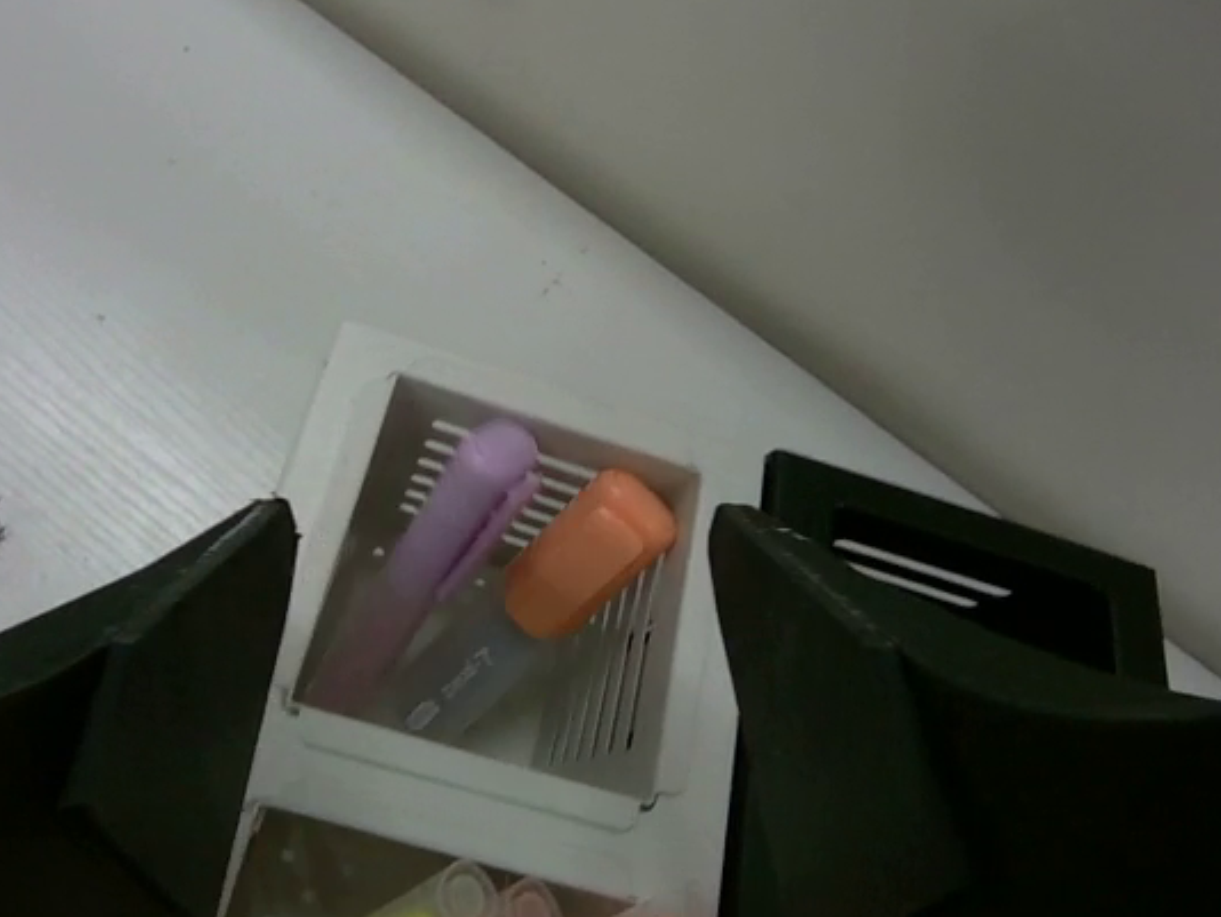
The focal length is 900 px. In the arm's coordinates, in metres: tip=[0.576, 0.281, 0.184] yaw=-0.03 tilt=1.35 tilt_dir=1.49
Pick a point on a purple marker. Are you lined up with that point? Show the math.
Purple marker: pixel (488, 481)
Spot straight below the gripper: (439, 612)
Error right in the image ≈ 0.006 m
Error up in the image ≈ 0.024 m
Image right, in the arm's axes = (cos(yaw), sin(yaw)) = (cos(-0.03), sin(-0.03)) = (1.000, -0.030)
Image up, in the arm's axes = (-sin(yaw), cos(yaw)) = (0.030, 1.000)
Move = error right × image right + error up × image up = 0.006 × (1.000, -0.030) + 0.024 × (0.030, 1.000) = (0.007, 0.024) m
New position = tip + move = (0.576, 0.281) + (0.007, 0.024) = (0.583, 0.305) m
Length of the move = √(0.007² + 0.024²) = 0.025 m
Lined up (within 0.02 m)? 0.025 ≥ 0.02, so no
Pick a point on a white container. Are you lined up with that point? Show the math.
White container: pixel (568, 783)
Spot straight below the gripper: (439, 612)
Error right in the image ≈ 0.024 m
Error up in the image ≈ -0.036 m
Image right, in the arm's axes = (cos(yaw), sin(yaw)) = (cos(-0.03), sin(-0.03)) = (1.000, -0.030)
Image up, in the arm's axes = (-sin(yaw), cos(yaw)) = (0.030, 1.000)
Move = error right × image right + error up × image up = 0.024 × (1.000, -0.030) + (-0.036) × (0.030, 1.000) = (0.023, -0.037) m
New position = tip + move = (0.576, 0.281) + (0.023, -0.037) = (0.599, 0.244) m
Length of the move = √(0.023² + (-0.037)²) = 0.044 m
Lined up (within 0.02 m)? 0.044 ≥ 0.02, so no
